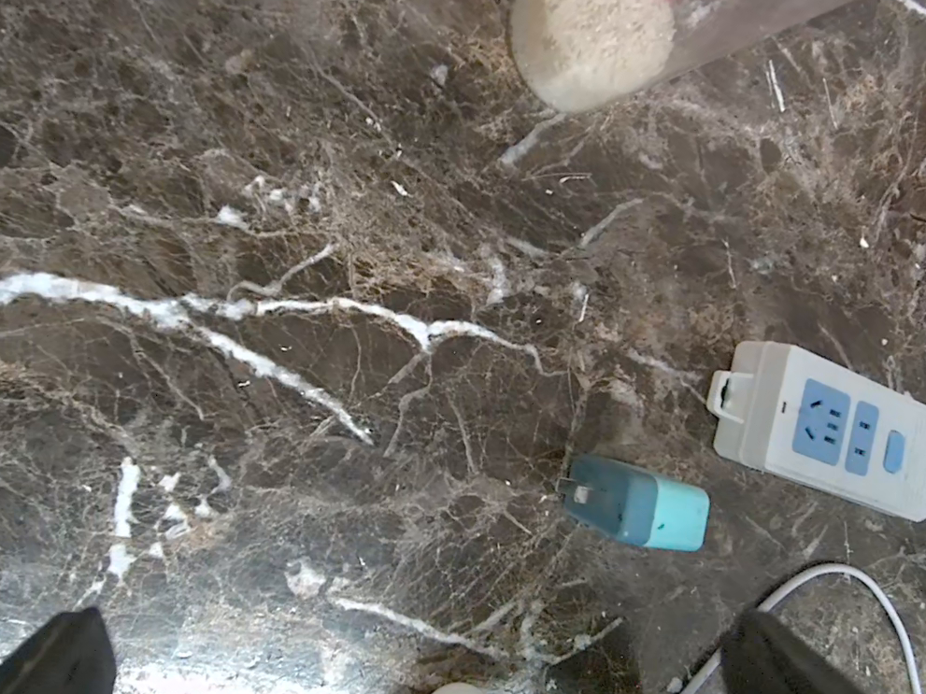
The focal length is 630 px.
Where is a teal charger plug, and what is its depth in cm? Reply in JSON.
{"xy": [633, 504], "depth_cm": 25.5}
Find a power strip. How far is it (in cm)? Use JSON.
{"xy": [813, 422], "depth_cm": 30.6}
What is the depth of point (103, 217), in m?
0.22
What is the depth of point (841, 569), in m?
0.36
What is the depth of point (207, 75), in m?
0.23
